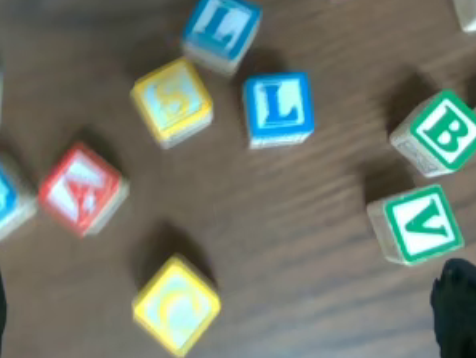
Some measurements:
Operator: If I'm looking through this camera, how far away is the yellow block at (177,305)? (Unit: cm) Number only.
Robot: 23.1
Operator: Find the true width of the yellow block at (177,305). (Unit: cm) Number only.
Robot: 3.2
